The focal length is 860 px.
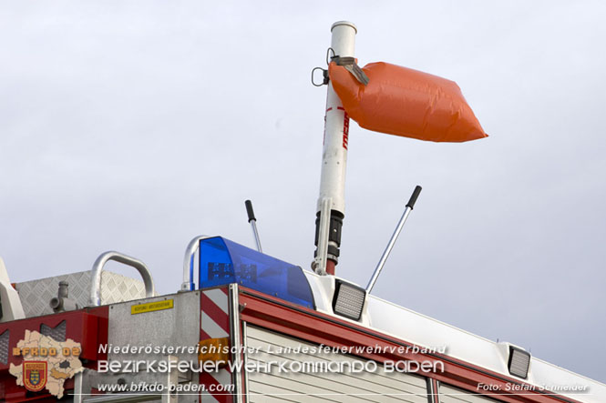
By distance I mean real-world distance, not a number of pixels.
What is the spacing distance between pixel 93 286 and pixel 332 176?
4.95m

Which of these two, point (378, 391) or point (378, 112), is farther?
point (378, 112)

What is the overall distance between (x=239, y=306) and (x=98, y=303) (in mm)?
1234

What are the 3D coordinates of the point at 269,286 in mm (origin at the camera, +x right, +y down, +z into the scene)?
(-264, 664, 6730)

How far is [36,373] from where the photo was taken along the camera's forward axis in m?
6.21

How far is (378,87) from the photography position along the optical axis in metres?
11.0

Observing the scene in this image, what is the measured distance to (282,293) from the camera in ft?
22.4

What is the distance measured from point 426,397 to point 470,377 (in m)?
0.81

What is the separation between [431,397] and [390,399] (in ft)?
2.16

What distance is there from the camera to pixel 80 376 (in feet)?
20.1

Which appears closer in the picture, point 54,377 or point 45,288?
point 54,377

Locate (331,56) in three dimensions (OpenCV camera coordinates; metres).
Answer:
(0.38, -1.96, 11.65)

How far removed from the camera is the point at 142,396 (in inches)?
232

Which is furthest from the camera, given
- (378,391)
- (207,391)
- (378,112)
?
(378,112)

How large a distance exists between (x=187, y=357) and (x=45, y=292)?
274cm

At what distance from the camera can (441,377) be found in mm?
8094

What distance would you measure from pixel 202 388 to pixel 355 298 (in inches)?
79.0

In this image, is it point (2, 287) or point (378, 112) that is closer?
point (2, 287)

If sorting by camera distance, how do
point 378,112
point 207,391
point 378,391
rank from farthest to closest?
point 378,112 > point 378,391 > point 207,391

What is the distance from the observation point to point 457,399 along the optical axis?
828 centimetres

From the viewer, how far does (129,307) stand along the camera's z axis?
6.44 m

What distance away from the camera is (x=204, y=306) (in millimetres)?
6156

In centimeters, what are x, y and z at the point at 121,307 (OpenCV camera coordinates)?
(-136, 80, 646)
